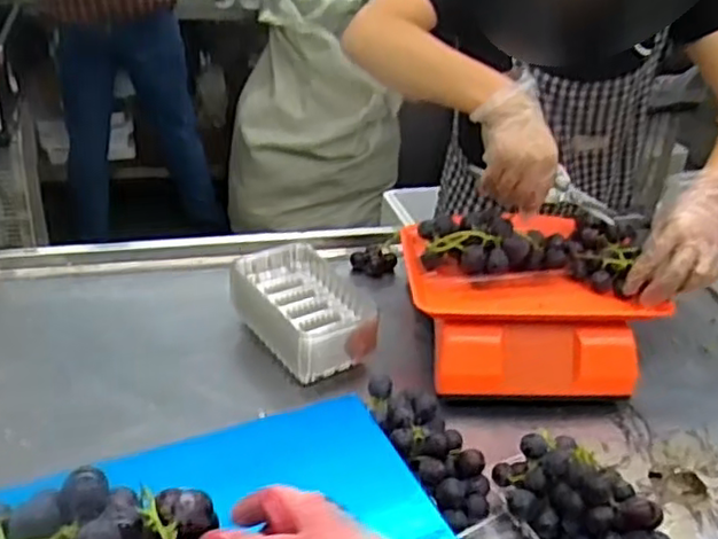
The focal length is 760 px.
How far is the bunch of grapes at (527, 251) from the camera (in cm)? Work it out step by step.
Endpoints: (417, 229), (635, 259)
True span ≈ 26.3 cm
Apparent span = √((635 − 417)² + (259 − 229)²) = 220 px
Depth = focal length × true span / apparent span = 760 × 26.3 / 220 = 90.9 cm
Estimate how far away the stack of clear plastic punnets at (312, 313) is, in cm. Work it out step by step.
Endpoints: (249, 254), (355, 365)
True span ≈ 19.3 cm
Apparent span = √((355 − 249)² + (365 − 254)²) = 153 px
Depth = focal length × true span / apparent span = 760 × 19.3 / 153 = 95.9 cm
